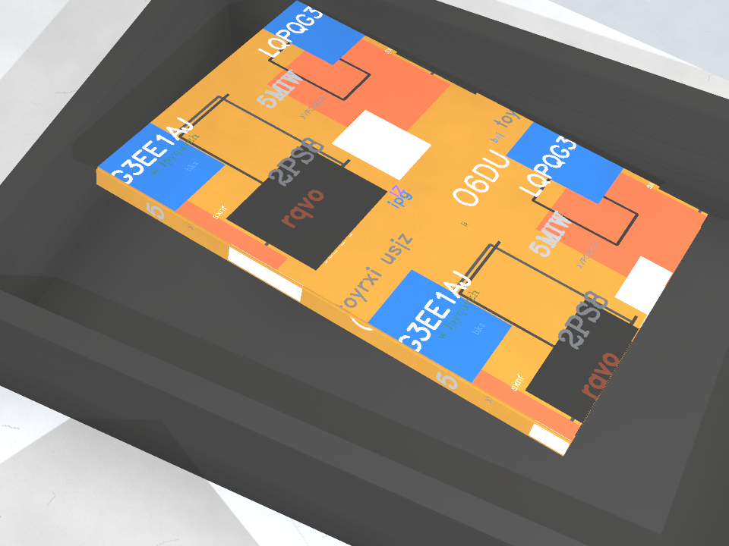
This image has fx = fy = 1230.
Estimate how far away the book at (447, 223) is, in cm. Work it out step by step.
Real size ≈ 23.6 cm
Edges: (201, 80), (636, 334)
Apparent size = √((636 − 201)² + (334 − 80)²) = 504 px
Distance from the camera = focal length × real size ÷ apparent size = 1230 × 23.6 ÷ 504 = 57.6 cm
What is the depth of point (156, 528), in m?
0.553
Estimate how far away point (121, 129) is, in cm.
63.1
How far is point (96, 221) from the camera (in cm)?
64.2
